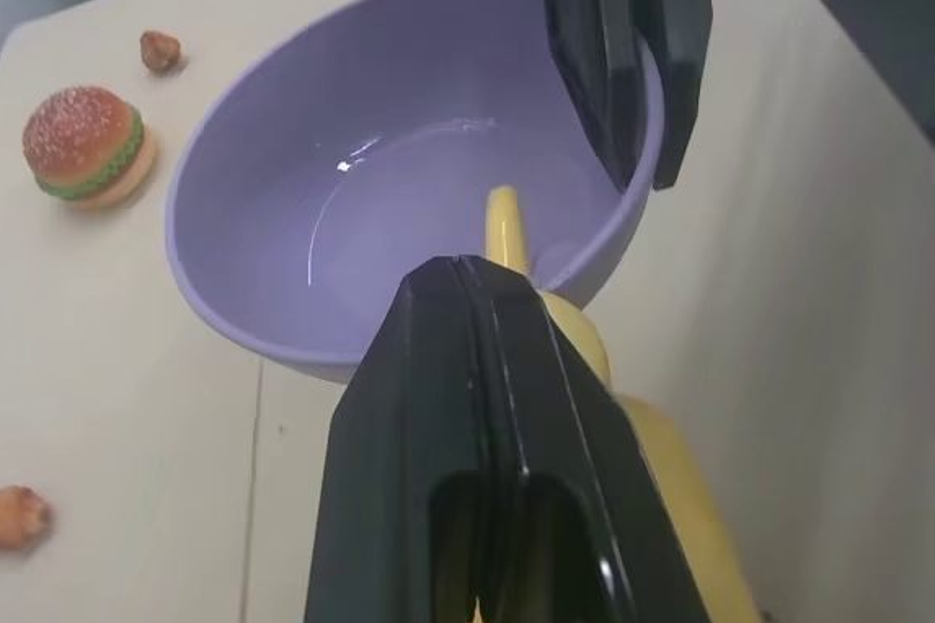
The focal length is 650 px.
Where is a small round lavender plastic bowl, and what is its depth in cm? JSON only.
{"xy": [382, 193], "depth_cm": 20.9}
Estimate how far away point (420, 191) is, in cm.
20.5
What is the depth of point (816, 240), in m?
0.292
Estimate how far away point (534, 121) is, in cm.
20.1
